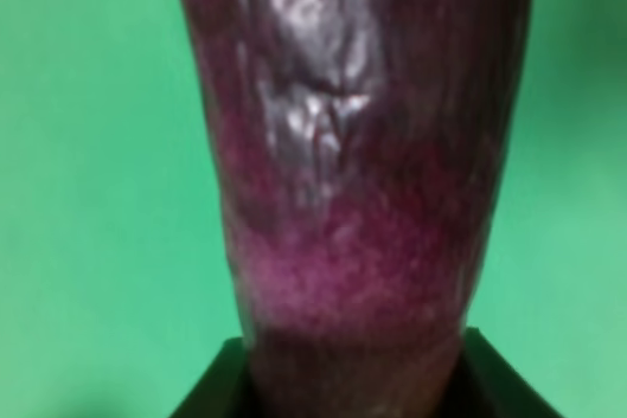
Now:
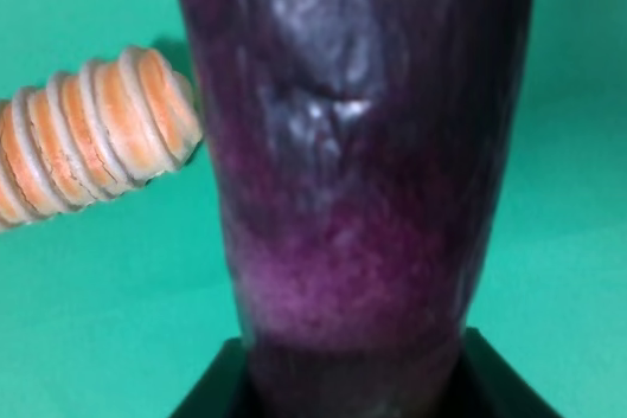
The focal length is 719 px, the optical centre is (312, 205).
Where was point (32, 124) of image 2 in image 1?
out of view
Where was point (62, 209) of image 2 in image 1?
out of view
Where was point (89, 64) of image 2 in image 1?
out of view
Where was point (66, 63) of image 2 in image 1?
out of view
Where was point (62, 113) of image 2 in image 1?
out of view
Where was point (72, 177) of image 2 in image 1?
out of view
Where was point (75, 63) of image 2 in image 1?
out of view
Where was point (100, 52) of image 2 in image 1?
out of view
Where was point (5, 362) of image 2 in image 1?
out of view
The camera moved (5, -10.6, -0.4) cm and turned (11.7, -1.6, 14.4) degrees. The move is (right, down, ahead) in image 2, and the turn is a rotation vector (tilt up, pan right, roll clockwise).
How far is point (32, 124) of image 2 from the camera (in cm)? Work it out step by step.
Same point in image 1: out of view, so can't triangulate
Depth ~ 33.6 cm
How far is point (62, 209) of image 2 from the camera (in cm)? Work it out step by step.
Same point in image 1: out of view, so can't triangulate
Depth ~ 34.5 cm
